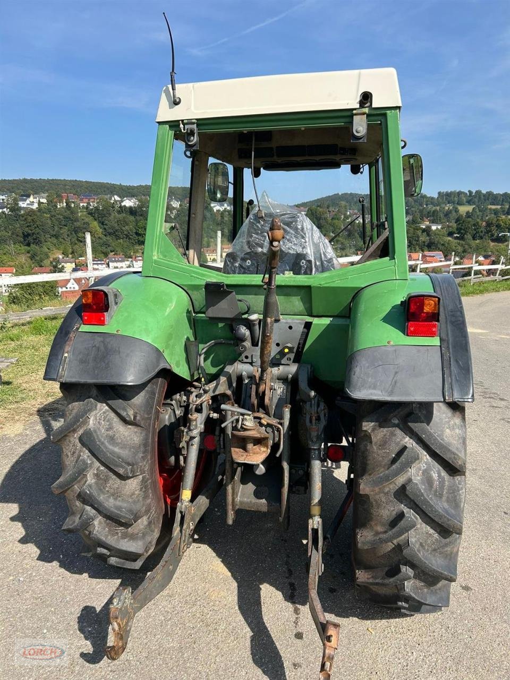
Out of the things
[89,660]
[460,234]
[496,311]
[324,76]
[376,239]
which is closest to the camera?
[89,660]

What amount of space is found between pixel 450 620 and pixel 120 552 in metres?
1.69

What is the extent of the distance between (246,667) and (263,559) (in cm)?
78

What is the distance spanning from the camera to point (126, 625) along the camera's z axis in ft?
6.24

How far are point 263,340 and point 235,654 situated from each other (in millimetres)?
1438

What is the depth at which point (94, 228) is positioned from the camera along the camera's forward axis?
102 feet

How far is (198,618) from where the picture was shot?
2418mm

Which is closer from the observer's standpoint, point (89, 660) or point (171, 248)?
point (89, 660)

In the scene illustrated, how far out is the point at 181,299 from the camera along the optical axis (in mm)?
2779

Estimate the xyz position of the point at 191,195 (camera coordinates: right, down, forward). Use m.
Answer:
(-0.44, -1.01, 3.38)

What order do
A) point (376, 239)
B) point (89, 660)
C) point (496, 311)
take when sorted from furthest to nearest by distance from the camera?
point (496, 311)
point (376, 239)
point (89, 660)

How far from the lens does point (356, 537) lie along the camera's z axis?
2.26 meters

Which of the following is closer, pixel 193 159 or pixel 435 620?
pixel 435 620

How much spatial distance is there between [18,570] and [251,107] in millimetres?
2931

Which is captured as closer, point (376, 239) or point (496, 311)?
point (376, 239)

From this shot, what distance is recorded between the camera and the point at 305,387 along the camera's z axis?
2523 millimetres

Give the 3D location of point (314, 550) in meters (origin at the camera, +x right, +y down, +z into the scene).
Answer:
(0.27, 0.97, 2.24)

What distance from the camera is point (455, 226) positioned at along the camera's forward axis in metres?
36.0

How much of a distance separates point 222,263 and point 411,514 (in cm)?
203

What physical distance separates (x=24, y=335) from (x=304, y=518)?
291 inches

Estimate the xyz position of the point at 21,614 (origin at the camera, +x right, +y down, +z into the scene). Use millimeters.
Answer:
(-1168, 1375, 2420)

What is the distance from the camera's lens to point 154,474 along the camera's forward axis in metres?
2.51

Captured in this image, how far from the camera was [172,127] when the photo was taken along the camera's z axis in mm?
2887
